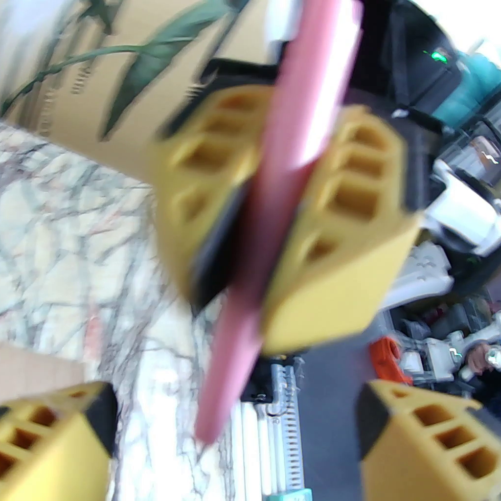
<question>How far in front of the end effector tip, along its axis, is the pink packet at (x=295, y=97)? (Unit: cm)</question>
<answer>0.8cm</answer>
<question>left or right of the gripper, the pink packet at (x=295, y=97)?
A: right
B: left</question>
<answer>A</answer>
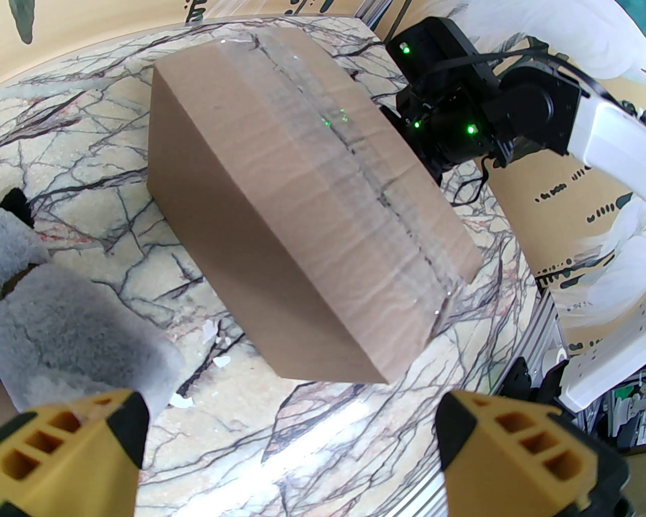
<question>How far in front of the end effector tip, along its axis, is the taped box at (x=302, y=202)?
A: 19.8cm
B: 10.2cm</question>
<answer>B</answer>
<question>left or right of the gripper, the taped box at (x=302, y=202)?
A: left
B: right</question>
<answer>B</answer>
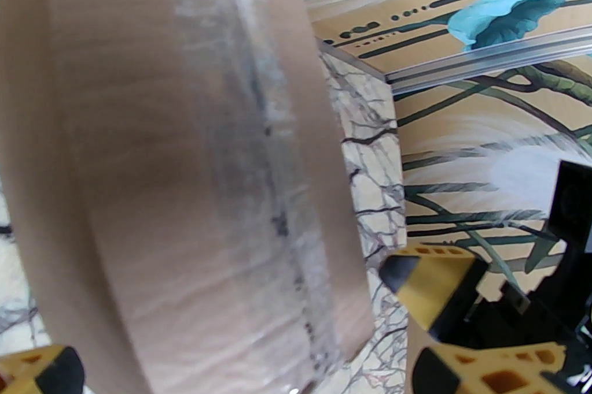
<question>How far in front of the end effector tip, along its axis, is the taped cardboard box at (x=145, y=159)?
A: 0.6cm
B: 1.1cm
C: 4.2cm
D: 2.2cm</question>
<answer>C</answer>
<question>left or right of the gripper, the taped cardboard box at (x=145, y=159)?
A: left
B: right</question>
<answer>A</answer>
